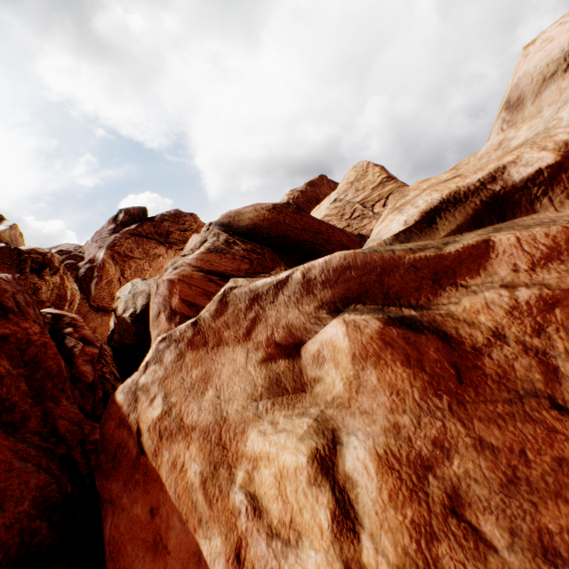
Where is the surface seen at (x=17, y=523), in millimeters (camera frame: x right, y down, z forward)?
(-3639, 3251, 3875)

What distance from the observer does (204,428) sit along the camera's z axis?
438cm

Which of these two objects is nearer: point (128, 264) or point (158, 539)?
point (158, 539)

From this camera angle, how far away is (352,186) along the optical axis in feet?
146

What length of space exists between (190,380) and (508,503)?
4506 mm

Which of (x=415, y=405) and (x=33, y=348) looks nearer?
(x=415, y=405)

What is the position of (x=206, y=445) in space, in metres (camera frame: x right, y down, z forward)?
(-1.15, 2.38, 4.20)

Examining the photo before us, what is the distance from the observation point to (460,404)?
9.48 feet

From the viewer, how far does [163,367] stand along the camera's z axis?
5.47 m

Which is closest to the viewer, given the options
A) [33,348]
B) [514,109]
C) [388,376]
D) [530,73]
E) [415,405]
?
[415,405]

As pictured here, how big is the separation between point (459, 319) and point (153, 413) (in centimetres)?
489

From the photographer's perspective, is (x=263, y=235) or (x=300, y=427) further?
(x=263, y=235)

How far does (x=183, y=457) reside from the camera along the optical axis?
4.25 meters

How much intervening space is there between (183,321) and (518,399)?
7.78 meters

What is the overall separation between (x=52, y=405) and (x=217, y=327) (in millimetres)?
4362

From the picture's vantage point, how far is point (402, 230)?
4.35m

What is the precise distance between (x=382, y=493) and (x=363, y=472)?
0.81 feet

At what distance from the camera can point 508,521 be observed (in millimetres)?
2453

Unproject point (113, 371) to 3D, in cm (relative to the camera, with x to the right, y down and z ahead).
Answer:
(-674, 342, 1121)

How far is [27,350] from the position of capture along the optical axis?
6.21 meters

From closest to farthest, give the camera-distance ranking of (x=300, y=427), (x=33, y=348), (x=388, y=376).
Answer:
(x=388, y=376) → (x=300, y=427) → (x=33, y=348)

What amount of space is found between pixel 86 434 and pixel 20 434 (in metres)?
1.38

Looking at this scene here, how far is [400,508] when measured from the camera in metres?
2.79
